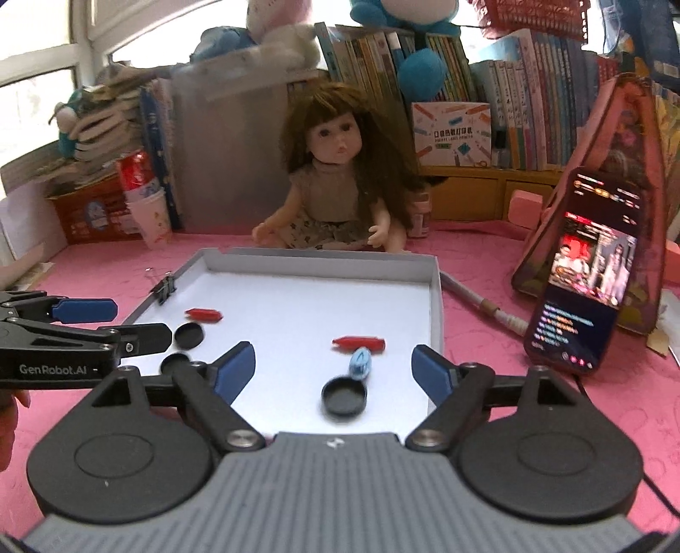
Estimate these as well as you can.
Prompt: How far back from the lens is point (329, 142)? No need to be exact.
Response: Maybe 36 cm.

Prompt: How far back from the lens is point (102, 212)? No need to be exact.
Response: Maybe 57 cm.

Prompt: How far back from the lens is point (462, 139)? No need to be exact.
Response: Maybe 41 cm.

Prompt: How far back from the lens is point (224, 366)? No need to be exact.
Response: Maybe 11 cm.

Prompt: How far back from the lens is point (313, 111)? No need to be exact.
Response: Maybe 33 cm.

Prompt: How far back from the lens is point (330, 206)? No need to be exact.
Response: Maybe 41 cm.

